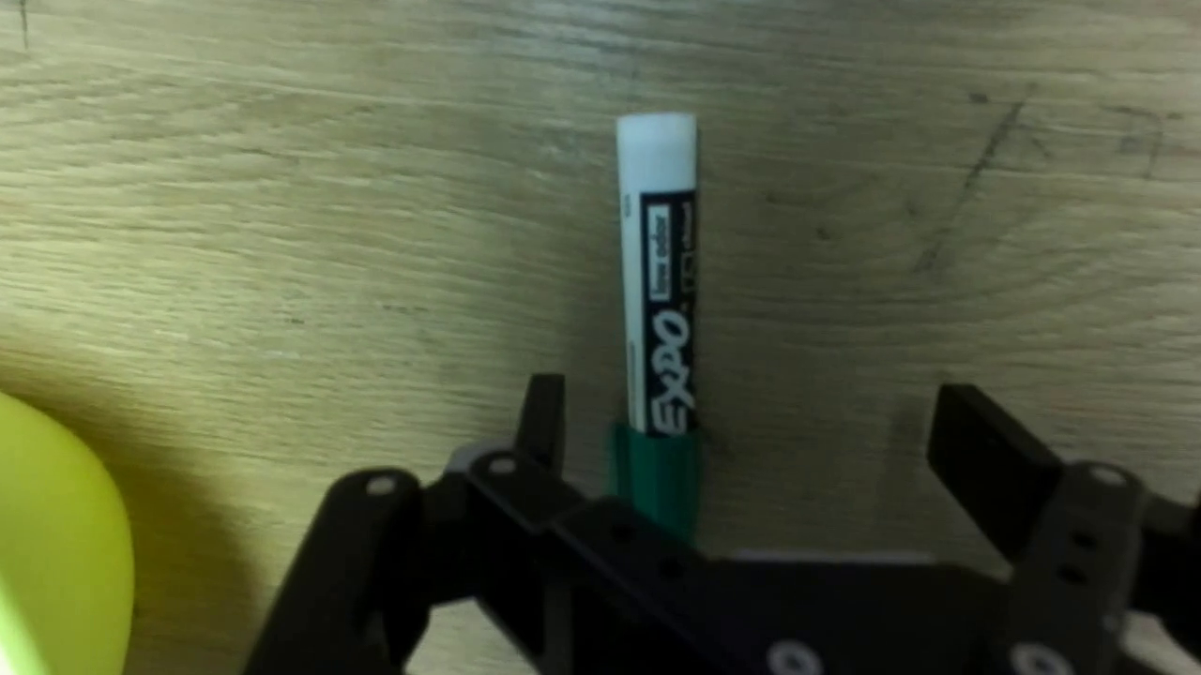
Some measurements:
Input: To keep a tool well away from the yellow cup at <64, 521>, on which side of the label at <669, 207> should it wait, left or right in the image?
Output: Right
Input: If you read the photo like a line of English text, does the yellow cup at <64, 521> come before or after the middle?
Output: Before
